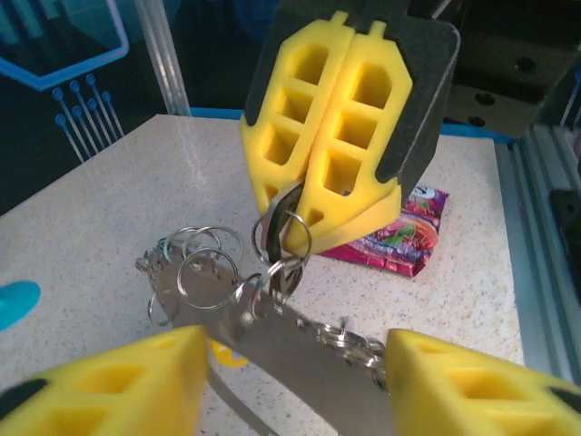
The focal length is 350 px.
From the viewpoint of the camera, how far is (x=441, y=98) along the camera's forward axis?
0.090 metres

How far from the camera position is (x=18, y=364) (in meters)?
0.337

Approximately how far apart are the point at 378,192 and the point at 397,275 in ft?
1.021

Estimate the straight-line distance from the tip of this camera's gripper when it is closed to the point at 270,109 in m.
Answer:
0.067

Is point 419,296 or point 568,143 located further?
point 568,143

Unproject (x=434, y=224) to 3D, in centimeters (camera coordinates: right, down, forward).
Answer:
(16.5, 0.8, 40.5)

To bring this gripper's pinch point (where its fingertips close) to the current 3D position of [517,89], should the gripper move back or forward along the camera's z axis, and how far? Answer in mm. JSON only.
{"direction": "forward", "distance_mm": 18}

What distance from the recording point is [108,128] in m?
0.701

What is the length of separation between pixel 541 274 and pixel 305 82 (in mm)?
388

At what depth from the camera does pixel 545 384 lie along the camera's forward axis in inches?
2.52

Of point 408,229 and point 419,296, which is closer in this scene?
point 419,296

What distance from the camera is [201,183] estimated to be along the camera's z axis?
56.1 centimetres

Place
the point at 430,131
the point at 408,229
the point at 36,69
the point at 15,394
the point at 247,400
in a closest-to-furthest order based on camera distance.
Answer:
the point at 15,394 → the point at 430,131 → the point at 247,400 → the point at 408,229 → the point at 36,69

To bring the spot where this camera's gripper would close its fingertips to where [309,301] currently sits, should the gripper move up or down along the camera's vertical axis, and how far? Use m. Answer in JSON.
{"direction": "down", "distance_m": 0.052}

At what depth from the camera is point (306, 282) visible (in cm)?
38.5

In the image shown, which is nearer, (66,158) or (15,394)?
(15,394)

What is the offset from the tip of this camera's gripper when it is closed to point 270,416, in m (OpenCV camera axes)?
(-0.018, 0.124, 0.187)

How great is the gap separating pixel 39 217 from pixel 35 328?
0.742ft

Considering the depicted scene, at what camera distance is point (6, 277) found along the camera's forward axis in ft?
1.421

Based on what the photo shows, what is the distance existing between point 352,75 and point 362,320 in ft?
0.948

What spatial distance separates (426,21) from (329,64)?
0.98 inches

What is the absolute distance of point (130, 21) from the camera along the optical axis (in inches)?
27.87

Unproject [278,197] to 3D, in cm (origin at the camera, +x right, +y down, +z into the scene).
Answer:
(-0.3, -0.6, 10.1)

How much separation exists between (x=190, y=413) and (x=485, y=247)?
405 mm

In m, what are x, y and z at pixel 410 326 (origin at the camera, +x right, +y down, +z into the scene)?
(0.113, 0.103, 0.331)

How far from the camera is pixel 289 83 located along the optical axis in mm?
100

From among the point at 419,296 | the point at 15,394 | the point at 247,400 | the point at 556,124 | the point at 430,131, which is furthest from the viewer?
the point at 556,124
